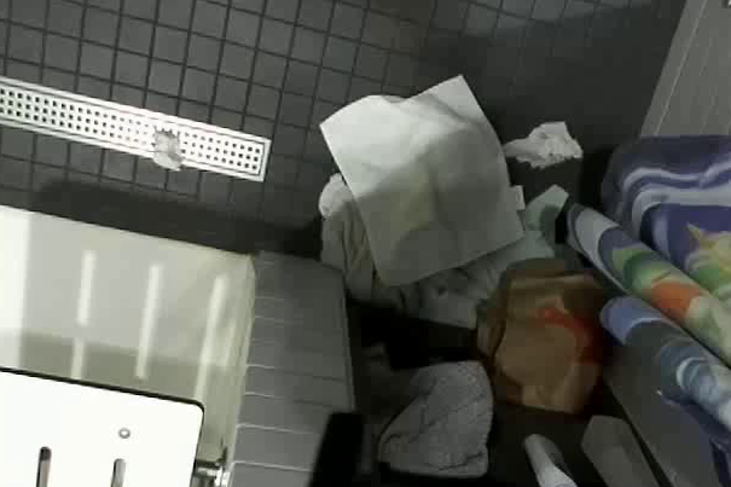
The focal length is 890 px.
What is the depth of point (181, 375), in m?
1.669
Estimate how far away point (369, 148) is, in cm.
149.5
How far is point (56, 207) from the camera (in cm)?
149.8
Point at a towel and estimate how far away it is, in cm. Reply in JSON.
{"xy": [413, 146], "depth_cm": 149.7}
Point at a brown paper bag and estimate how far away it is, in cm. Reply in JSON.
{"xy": [537, 334], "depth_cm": 137.2}
